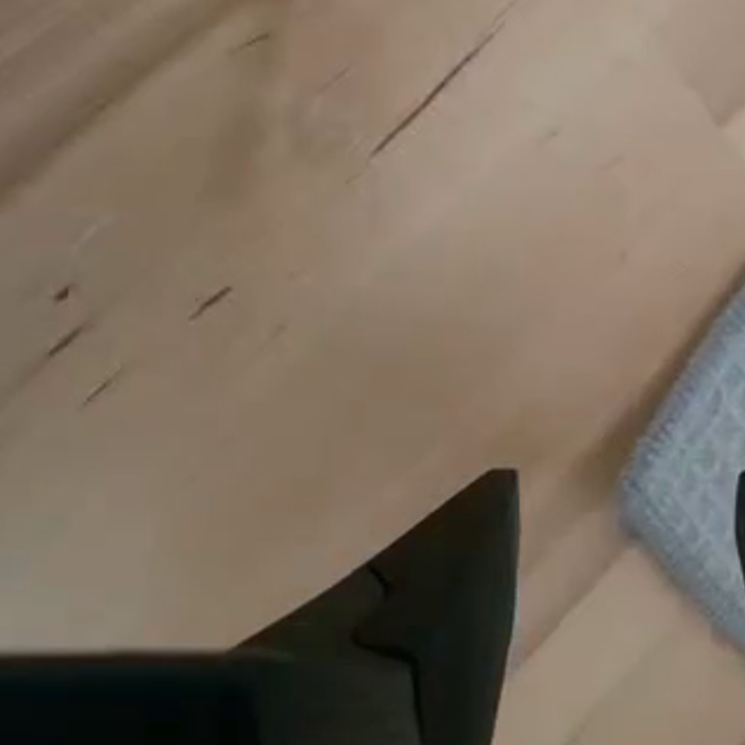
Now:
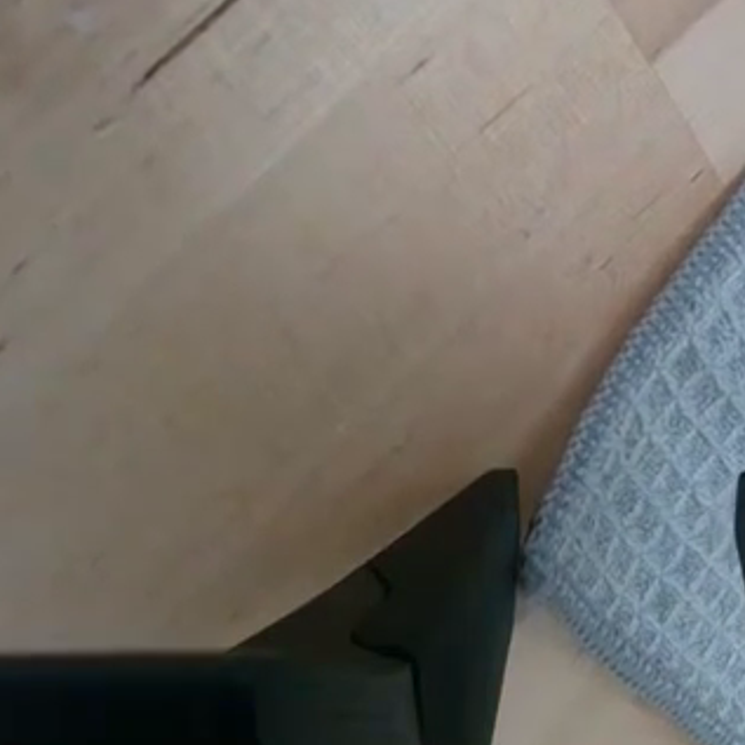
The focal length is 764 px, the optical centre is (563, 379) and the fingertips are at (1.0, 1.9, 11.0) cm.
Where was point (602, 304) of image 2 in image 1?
[687, 302]
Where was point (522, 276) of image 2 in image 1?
[624, 283]
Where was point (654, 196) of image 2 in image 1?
[724, 225]
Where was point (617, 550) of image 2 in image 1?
[700, 499]
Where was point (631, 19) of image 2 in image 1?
[707, 94]
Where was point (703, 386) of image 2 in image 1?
out of view
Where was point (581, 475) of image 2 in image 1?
[670, 430]
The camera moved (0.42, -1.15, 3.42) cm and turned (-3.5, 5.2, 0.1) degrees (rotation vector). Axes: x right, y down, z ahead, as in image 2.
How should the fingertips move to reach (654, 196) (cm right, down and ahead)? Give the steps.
Match in image 1: (724, 225)
Lens distortion: small
With the camera's turn undone = (724, 225) rotated by (3.5, -5.2, -0.1) degrees = (654, 178)
Disparity in y = 178 - 196 = -18 px
Pixels from centre = 178 - 379 = -201 px
Depth = (focal length * move down - pixels from centre * move ahead) / disparity = (764 * (-1.15) - (-201) * 3.42) / (-18) = (-878.6 - (-687.42)) / (-18) = -191.18 / (-18) = 10.6 cm
Right of the camera = (x - centre x) * depth / focal length = (654 - 563) * 10.6 / 764 = 1.3 cm
Down from the camera = (y - centre y) * depth / focal length = (196 - 379) * 10.6 / 764 = -2.5 cm
Offset = (right, down, depth) - fingertips = (1.3, -2.5, 10.6) - (1.0, 1.9, 11.0) = (0.3, -4.4, -0.4) cm
Between the fingers? no
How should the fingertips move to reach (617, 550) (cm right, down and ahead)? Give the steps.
Match in image 1: (700, 499)
Lens distortion: small
With the camera's turn undone = (700, 499) rotated by (3.5, -5.2, -0.1) degrees = (629, 450)
Disparity in y = 450 - 550 = -100 px
Pixels from centre = 450 - 379 = 71 px
Depth = (focal length * move down - pixels from centre * move ahead) / disparity = (764 * (-1.15) - 71 * 3.42) / (-100) = (-878.6 - 242.82) / (-100) = -1121.42 / (-100) = 11.2 cm
Right of the camera = (x - centre x) * depth / focal length = (617 - 563) * 11.2 / 764 = 0.8 cm
Down from the camera = (y - centre y) * depth / focal length = (550 - 379) * 11.2 / 764 = 2.5 cm
Offset = (right, down, depth) - fingertips = (0.8, 2.5, 11.2) - (1.0, 1.9, 11.0) = (-0.2, 0.6, 0.2) cm
Between the fingers? yes
